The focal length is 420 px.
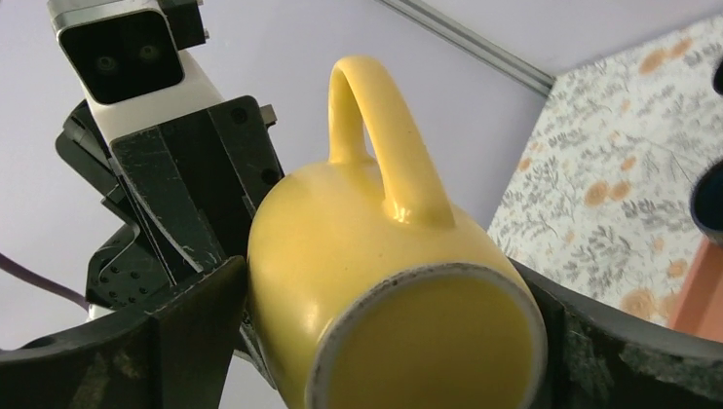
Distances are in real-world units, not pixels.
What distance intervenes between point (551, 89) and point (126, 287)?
32.47 inches

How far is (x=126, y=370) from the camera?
0.076 m

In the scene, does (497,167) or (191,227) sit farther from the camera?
(497,167)

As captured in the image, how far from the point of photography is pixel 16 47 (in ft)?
2.294

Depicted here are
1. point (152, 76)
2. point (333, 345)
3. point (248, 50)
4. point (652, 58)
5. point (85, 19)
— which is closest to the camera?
point (333, 345)

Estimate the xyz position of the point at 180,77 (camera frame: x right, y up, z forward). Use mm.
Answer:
(-87, 61, 205)

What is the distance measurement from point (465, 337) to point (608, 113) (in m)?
0.649

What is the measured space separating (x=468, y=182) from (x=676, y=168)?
0.406 metres

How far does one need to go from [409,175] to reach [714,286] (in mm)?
389

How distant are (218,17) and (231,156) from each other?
669 millimetres

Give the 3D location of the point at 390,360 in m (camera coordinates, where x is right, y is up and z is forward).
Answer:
(0.006, -0.031, 0.083)

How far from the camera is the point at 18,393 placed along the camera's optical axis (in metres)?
0.054

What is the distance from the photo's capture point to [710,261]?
1.142 ft

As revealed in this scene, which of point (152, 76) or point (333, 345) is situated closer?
point (333, 345)

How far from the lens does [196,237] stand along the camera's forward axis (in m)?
0.173

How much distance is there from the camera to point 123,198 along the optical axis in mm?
272

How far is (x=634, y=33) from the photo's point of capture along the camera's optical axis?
23.86 inches

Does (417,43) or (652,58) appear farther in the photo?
(417,43)

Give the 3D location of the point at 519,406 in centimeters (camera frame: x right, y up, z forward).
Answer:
(3.5, -4.4, 9.0)

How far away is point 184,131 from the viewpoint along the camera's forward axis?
188 mm

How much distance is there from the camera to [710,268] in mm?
348

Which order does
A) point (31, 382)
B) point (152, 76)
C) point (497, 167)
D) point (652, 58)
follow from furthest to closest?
point (497, 167), point (652, 58), point (152, 76), point (31, 382)

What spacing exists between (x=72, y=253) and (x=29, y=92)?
0.275 meters
